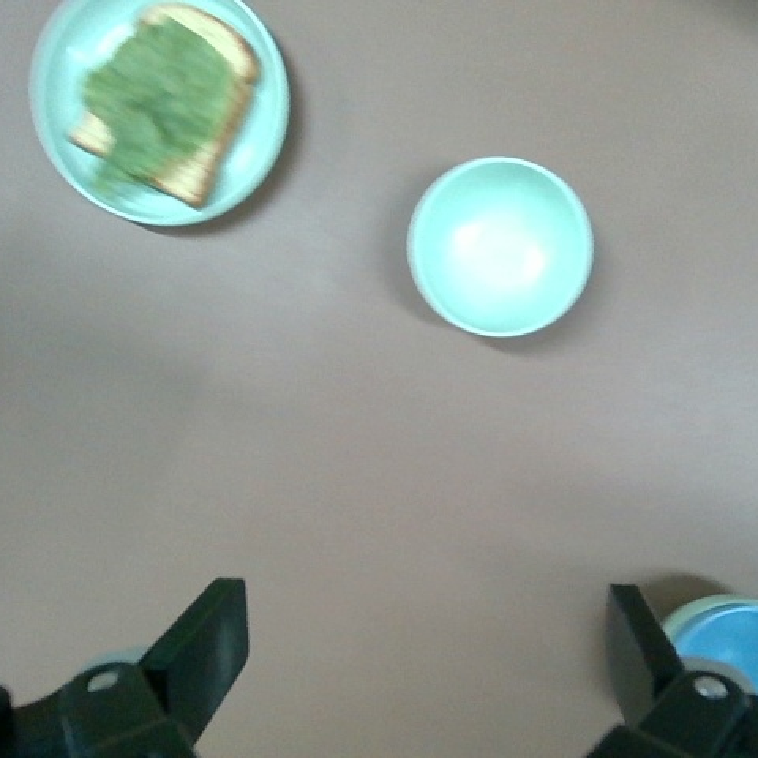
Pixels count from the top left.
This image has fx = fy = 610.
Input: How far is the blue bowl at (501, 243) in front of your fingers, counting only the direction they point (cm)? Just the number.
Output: 35.5
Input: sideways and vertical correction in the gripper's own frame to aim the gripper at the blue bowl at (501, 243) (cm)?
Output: 3.9 to the right; 14.9 up
